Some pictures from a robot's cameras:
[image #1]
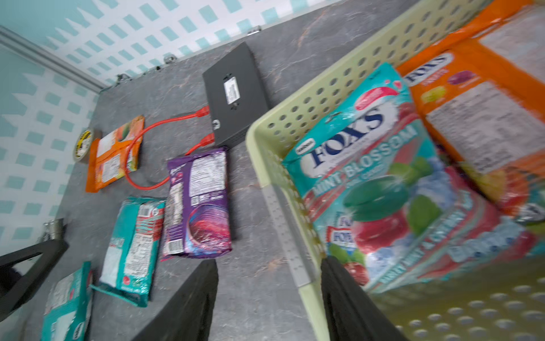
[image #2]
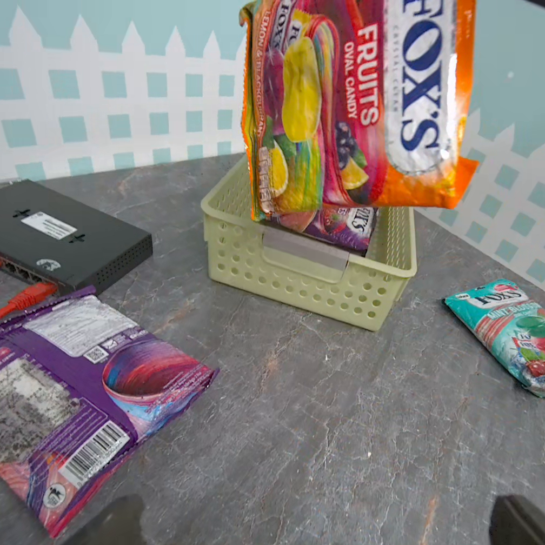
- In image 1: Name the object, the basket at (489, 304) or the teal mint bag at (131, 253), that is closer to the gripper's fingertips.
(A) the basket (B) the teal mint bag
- (A)
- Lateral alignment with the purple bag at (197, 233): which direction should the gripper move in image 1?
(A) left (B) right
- (A)
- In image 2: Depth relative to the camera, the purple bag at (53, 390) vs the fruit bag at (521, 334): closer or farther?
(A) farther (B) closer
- (B)
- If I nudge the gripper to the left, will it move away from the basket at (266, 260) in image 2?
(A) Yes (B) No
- (B)
